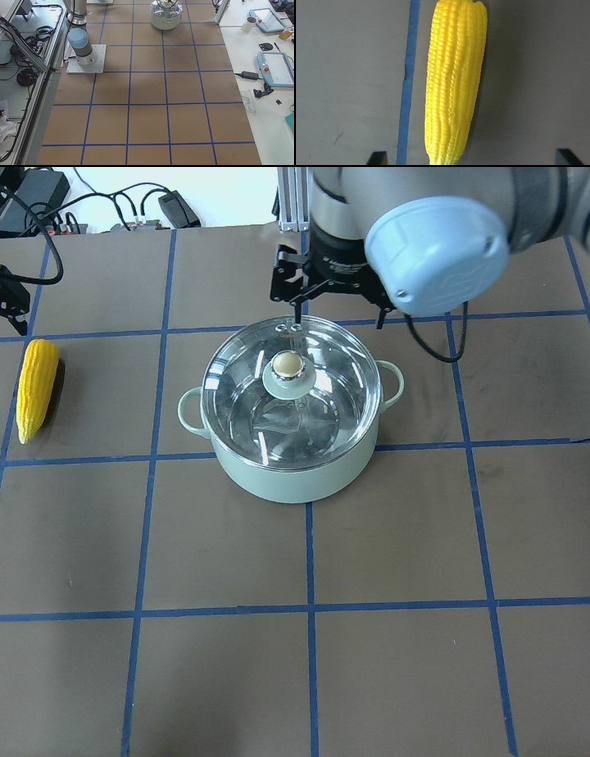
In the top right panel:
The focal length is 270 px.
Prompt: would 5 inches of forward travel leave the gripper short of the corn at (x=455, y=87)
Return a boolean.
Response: False

